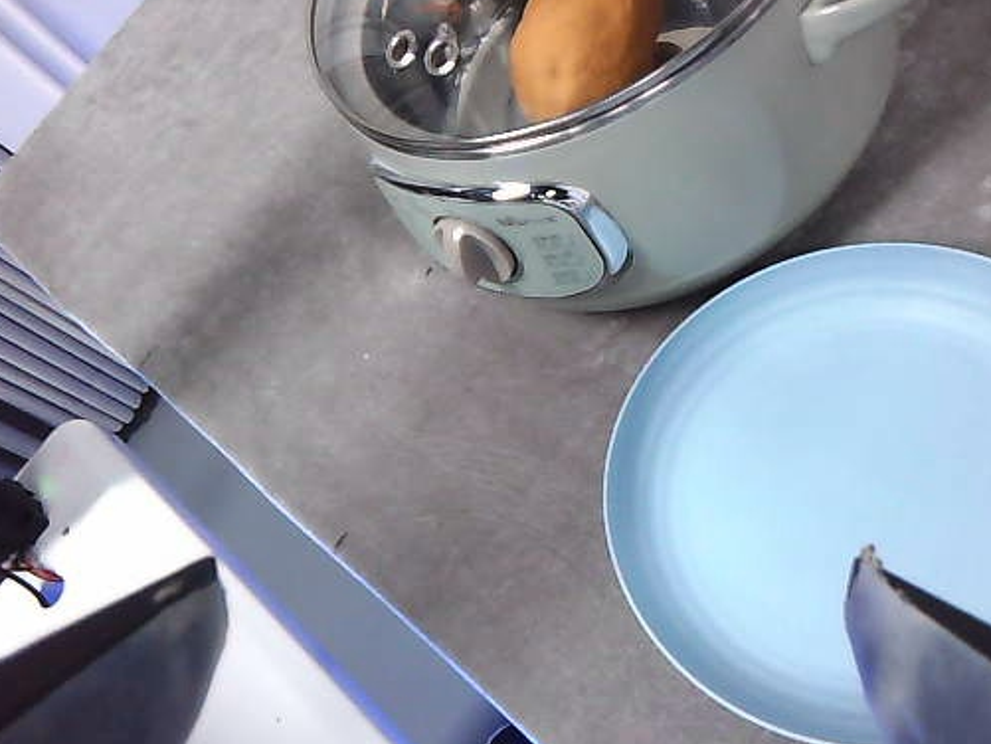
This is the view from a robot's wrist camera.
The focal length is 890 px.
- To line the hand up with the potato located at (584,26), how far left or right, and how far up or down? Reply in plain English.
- Slide 0.8 in right and 3.4 in up.
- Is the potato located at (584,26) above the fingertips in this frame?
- Yes.
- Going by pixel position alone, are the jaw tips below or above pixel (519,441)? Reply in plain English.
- The jaw tips appear below pixel (519,441) in the shot.
